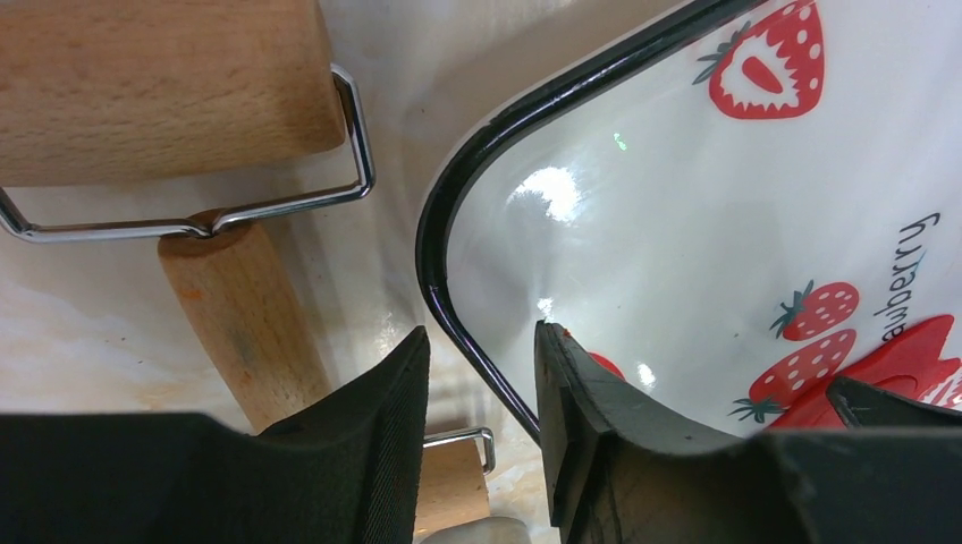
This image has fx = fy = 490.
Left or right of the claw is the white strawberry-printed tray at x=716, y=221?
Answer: Right for the white strawberry-printed tray at x=716, y=221.
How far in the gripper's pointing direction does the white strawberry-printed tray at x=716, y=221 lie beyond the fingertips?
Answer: Roughly 3 centimetres.
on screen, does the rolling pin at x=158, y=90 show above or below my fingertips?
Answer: The rolling pin at x=158, y=90 appears above the fingertips in the picture.
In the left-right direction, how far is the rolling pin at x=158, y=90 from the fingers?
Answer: Estimate: 5 centimetres left.
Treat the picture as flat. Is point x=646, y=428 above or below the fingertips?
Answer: In the picture, point x=646, y=428 is below the fingertips.
